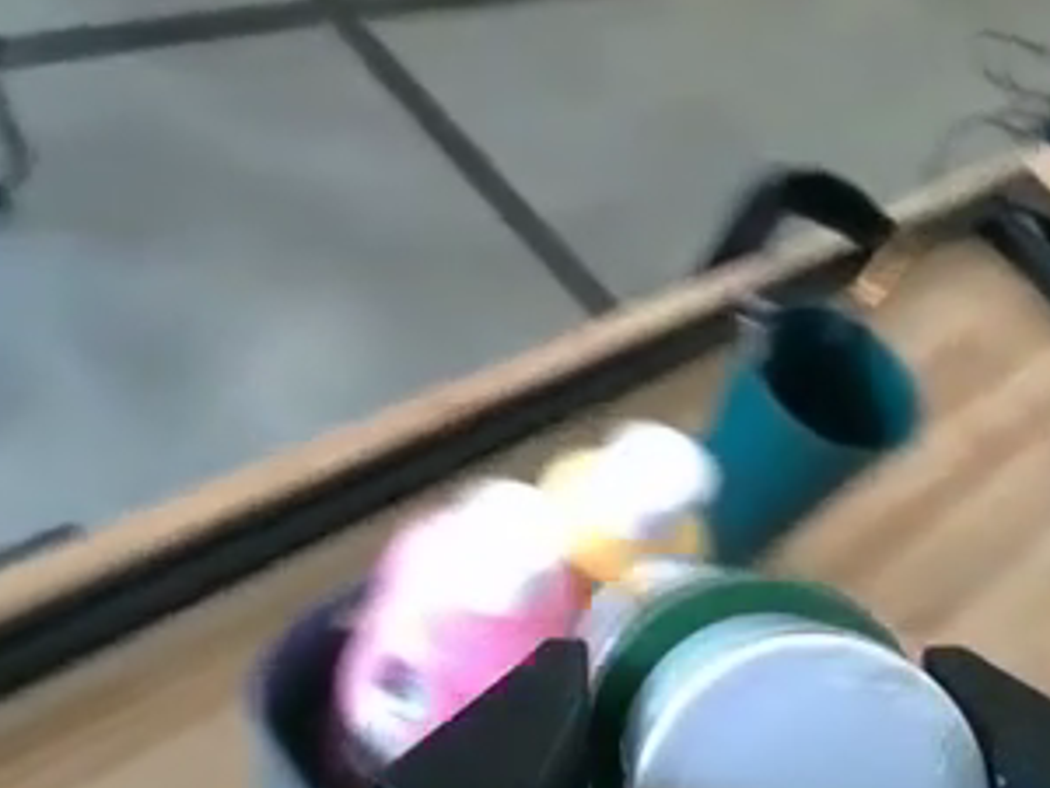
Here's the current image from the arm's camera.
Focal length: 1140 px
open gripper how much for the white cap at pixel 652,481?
Approximately 1.2 inches.
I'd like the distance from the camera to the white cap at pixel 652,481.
Roughly 11.9 inches from the viewpoint.
